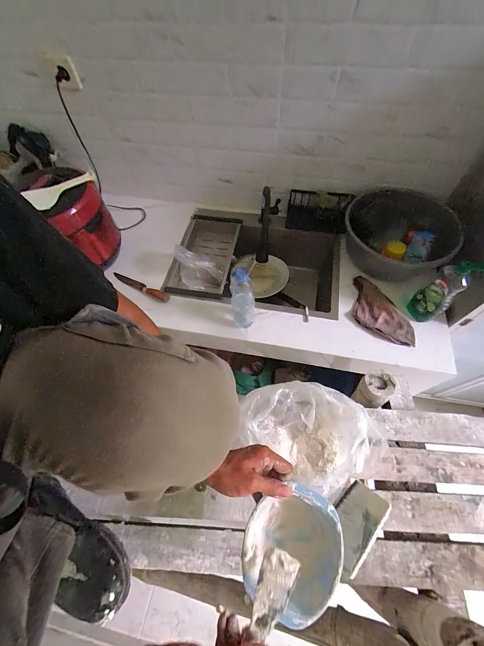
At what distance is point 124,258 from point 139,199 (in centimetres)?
38.8

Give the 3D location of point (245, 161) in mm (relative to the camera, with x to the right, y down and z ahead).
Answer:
(13, -613, 1006)

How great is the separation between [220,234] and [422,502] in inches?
39.74

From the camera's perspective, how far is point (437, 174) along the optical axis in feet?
3.171

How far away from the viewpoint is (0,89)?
968mm

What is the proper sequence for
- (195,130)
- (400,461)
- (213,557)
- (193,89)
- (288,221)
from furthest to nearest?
(288,221) > (195,130) > (193,89) > (400,461) > (213,557)

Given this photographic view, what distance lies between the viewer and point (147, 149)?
102.8 centimetres

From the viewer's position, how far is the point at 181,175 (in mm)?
1086

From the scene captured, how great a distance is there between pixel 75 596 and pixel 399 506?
0.563 m

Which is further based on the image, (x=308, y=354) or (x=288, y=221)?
(x=288, y=221)

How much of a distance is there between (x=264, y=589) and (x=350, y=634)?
0.304 m

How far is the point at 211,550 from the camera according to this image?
1.558ft

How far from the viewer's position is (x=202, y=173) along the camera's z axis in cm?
105.8

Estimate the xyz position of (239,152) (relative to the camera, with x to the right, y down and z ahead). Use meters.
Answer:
(-0.008, -0.634, 0.983)

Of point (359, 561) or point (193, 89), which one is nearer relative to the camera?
point (359, 561)

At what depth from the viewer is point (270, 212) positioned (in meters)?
1.082

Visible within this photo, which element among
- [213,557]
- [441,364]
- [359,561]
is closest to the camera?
[359,561]

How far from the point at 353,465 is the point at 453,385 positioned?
3.517ft

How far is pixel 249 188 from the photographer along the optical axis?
106.8 centimetres

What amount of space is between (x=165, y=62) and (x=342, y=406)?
43.43 inches

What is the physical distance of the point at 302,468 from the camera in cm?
50.5

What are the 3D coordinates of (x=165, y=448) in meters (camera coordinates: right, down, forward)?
(-0.046, 0.075, 0.159)

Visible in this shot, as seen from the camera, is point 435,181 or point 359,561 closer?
point 359,561
